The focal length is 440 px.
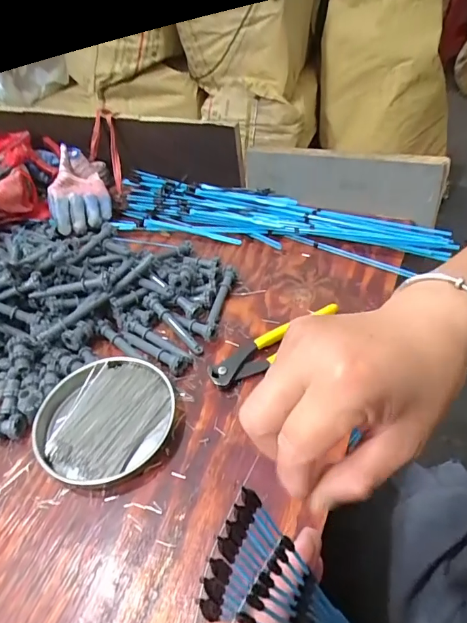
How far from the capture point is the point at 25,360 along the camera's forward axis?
0.46 metres

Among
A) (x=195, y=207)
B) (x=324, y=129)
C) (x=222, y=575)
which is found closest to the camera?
(x=222, y=575)

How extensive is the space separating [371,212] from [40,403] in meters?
0.53

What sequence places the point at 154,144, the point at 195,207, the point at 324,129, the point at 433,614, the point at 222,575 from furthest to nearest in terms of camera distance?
the point at 324,129 → the point at 154,144 → the point at 195,207 → the point at 433,614 → the point at 222,575

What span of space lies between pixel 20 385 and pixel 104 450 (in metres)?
0.13

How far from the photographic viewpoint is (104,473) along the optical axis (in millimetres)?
386

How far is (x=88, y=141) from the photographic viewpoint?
0.76m

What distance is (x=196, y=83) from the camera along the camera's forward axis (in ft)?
5.55

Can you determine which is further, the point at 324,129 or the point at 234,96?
the point at 324,129

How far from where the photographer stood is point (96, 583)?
1.097 feet

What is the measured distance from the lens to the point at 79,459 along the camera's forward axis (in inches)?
15.58

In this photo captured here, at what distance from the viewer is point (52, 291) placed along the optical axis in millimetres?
510

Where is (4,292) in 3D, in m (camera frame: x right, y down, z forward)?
(-0.266, -0.023, 0.506)

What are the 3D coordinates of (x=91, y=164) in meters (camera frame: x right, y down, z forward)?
(-0.254, -0.264, 0.782)

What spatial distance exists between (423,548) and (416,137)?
1950mm

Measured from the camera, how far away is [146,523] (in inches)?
14.23

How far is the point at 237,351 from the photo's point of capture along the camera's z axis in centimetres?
47.4

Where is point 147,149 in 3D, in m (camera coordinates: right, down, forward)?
(-0.152, -0.286, 0.768)

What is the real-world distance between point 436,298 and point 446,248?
14.34 inches

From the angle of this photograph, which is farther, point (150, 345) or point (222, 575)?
point (150, 345)

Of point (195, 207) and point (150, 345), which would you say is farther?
point (195, 207)

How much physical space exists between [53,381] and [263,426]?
0.34m

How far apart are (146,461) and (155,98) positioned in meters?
1.70
